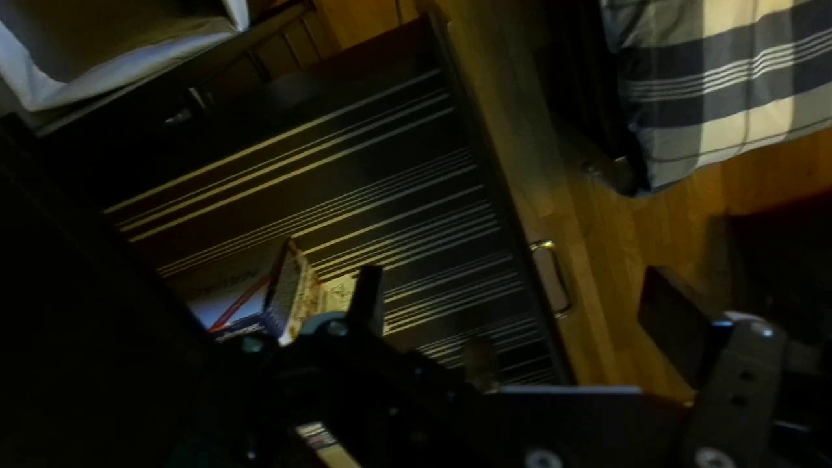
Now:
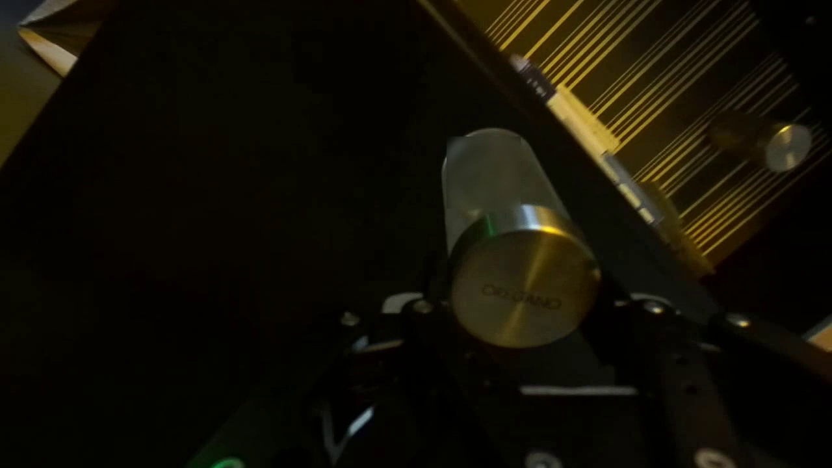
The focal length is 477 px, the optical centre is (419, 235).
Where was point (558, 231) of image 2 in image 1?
moved
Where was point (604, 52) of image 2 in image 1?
[392, 265]
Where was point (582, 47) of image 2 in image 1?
[374, 255]
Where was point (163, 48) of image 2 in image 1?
out of view
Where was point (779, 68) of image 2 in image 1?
[530, 323]
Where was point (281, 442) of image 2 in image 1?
on the gripper
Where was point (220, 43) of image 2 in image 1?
out of view
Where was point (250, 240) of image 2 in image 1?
out of view
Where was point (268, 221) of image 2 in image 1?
out of view
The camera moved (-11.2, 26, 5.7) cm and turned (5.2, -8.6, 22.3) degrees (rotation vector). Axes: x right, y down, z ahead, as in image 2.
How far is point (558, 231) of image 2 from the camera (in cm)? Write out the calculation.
Match in image 1: it moved, so can't triangulate
Estimated depth ≈ 13.3 cm
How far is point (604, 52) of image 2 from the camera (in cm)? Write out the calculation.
Match in image 1: (392, 265)
Lens distortion: small
With the camera's turn undone = (392, 265) rotated by (-5.2, 8.6, -22.3) degrees = (484, 302)
Parallax in y = 302 − 52 = 250 px
Pixels from centre = 302 − 235 = 67 px
Depth = (focal length × move down − pixels from centre × move ahead) / parallax = (477 × 26 − 67 × 5.7) / 250 = (12402 − 381.9) / 250 = 12020.1 / 250 = 48.1 cm
